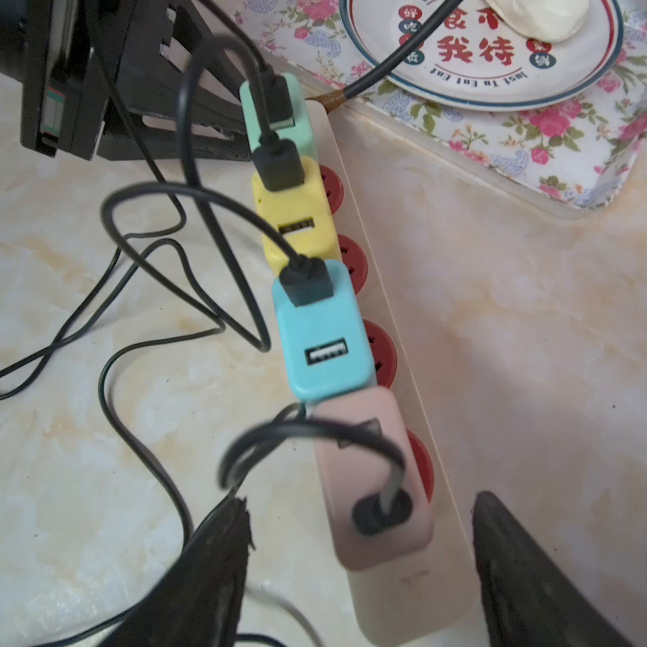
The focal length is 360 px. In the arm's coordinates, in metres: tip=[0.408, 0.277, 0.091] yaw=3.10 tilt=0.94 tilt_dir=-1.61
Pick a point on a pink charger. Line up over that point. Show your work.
Pink charger: at (353, 470)
Going straight down, the gripper lands at: (362, 518)
Error right in the picture ~ -0.002 m
Error up in the picture ~ 0.010 m
Picture right, in the arm's axes = (cos(yaw), sin(yaw)) = (cos(3.10), sin(3.10)) = (-0.999, 0.042)
Picture up, in the arm's axes = (-sin(yaw), cos(yaw)) = (-0.042, -0.999)
Move = error right * picture right + error up * picture up = -0.002 * (-0.999, 0.042) + 0.010 * (-0.042, -0.999) = (0.002, -0.010) m
Goal = tip + move = (0.408, 0.277) + (0.002, -0.010) = (0.410, 0.267) m
Distance to move = sqrt(0.002**2 + (-0.010)**2) = 0.010 m
Lined up to begin with (within 0.02 m)? 0.010 < 0.02, so yes
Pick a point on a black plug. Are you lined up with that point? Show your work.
Black plug: at (307, 281)
Going straight down, the gripper lands at: (362, 518)
Error right in the picture ~ -0.016 m
Error up in the picture ~ 0.056 m
Picture right, in the arm's axes = (cos(yaw), sin(yaw)) = (cos(3.10), sin(3.10)) = (-0.999, 0.042)
Picture up, in the arm's axes = (-sin(yaw), cos(yaw)) = (-0.042, -0.999)
Move = error right * picture right + error up * picture up = -0.016 * (-0.999, 0.042) + 0.056 * (-0.042, -0.999) = (0.014, -0.057) m
Goal = tip + move = (0.408, 0.277) + (0.014, -0.057) = (0.422, 0.220) m
Distance to move = sqrt(0.014**2 + (-0.057)**2) = 0.059 m
Lined up (within 0.02 m)? 0.059 >= 0.02, so no
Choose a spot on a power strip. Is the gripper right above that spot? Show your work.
Power strip: at (414, 594)
Going straight down, the gripper lands at: (362, 518)
Error right in the picture ~ 0.019 m
Error up in the picture ~ -0.022 m
Picture right, in the arm's axes = (cos(yaw), sin(yaw)) = (cos(3.10), sin(3.10)) = (-0.999, 0.042)
Picture up, in the arm's axes = (-sin(yaw), cos(yaw)) = (-0.042, -0.999)
Move = error right * picture right + error up * picture up = 0.019 * (-0.999, 0.042) + (-0.022) * (-0.042, -0.999) = (-0.018, 0.023) m
Goal = tip + move = (0.408, 0.277) + (-0.018, 0.023) = (0.390, 0.300) m
Distance to move = sqrt((-0.018)**2 + 0.023**2) = 0.029 m
Lined up (within 0.02 m)? 0.029 >= 0.02, so no
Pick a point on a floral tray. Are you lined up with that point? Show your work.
Floral tray: at (565, 149)
Going straight down, the gripper lands at: (362, 518)
Error right in the picture ~ 0.134 m
Error up in the picture ~ 0.204 m
Picture right, in the arm's axes = (cos(yaw), sin(yaw)) = (cos(3.10), sin(3.10)) = (-0.999, 0.042)
Picture up, in the arm's axes = (-sin(yaw), cos(yaw)) = (-0.042, -0.999)
Move = error right * picture right + error up * picture up = 0.134 * (-0.999, 0.042) + 0.204 * (-0.042, -0.999) = (-0.142, -0.198) m
Goal = tip + move = (0.408, 0.277) + (-0.142, -0.198) = (0.266, 0.079) m
Distance to move = sqrt((-0.142)**2 + (-0.198)**2) = 0.244 m
Lined up (within 0.02 m)? 0.244 >= 0.02, so no
